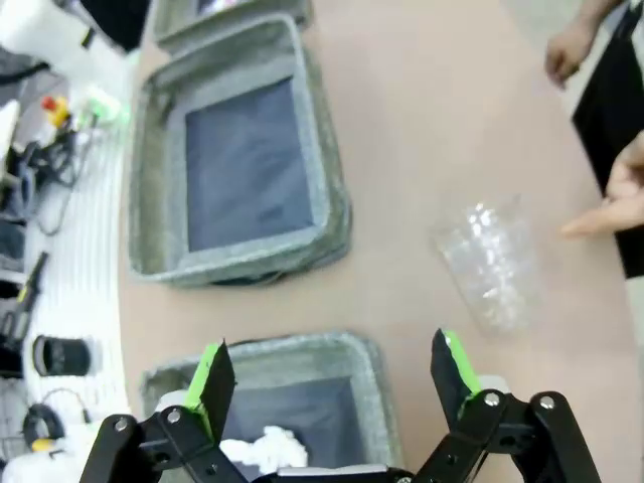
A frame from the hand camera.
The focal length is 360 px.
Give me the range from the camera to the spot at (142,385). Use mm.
It's about 306mm away.
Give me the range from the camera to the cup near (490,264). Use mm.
It's about 334mm away.
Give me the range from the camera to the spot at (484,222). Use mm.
It's about 345mm away.
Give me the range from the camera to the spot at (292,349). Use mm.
It's about 303mm away.
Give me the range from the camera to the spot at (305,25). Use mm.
It's about 458mm away.
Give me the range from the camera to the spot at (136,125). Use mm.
It's about 395mm away.
